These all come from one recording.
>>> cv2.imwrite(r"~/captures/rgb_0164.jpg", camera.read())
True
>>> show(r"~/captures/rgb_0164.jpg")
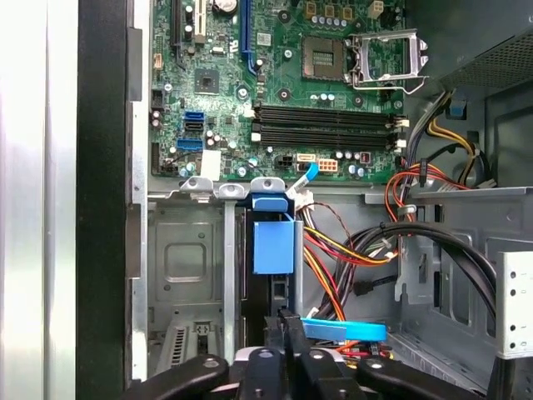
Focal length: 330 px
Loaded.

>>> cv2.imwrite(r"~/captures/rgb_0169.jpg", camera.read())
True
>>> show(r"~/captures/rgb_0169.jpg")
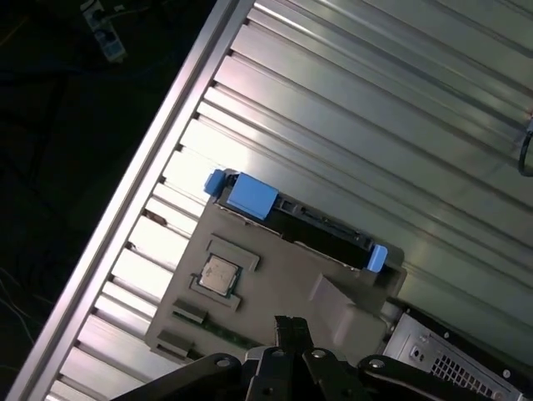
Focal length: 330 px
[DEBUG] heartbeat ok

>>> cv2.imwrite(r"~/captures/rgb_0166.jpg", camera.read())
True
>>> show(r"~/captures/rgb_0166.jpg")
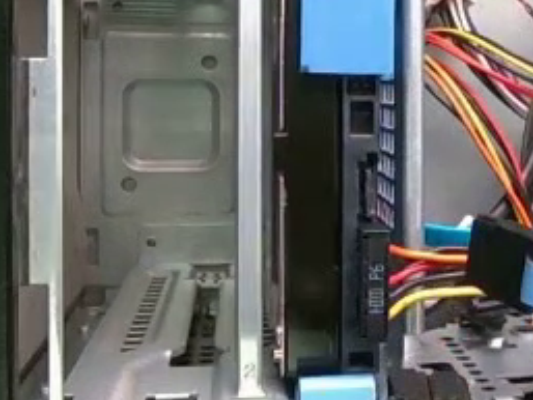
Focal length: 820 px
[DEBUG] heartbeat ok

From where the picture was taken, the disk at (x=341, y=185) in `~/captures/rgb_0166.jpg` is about 18 centimetres away.
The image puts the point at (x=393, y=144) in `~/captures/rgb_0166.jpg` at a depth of 19 centimetres.
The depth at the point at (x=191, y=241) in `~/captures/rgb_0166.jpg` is 33 centimetres.
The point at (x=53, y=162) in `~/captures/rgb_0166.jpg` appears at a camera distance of 17 centimetres.
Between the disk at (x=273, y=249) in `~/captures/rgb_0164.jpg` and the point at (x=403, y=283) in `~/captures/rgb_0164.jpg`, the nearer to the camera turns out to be the disk at (x=273, y=249) in `~/captures/rgb_0164.jpg`.
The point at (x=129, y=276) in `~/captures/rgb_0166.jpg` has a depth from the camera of 31 centimetres.
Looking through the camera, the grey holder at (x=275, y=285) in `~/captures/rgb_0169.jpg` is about 35 centimetres away.
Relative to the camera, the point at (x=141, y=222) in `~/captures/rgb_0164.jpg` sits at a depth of 14 centimetres.
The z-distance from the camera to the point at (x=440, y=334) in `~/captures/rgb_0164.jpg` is 28 centimetres.
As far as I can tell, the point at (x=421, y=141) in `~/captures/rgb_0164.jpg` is 35 centimetres from the camera.
